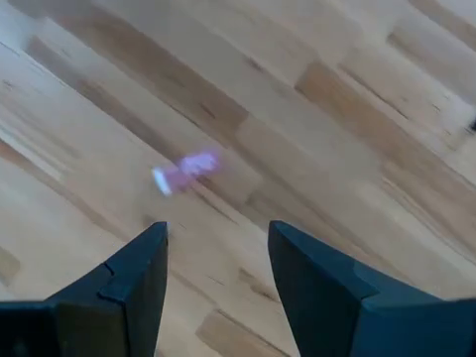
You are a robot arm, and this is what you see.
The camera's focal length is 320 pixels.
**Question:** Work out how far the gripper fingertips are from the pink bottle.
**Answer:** The pink bottle is 21.9 centimetres away.

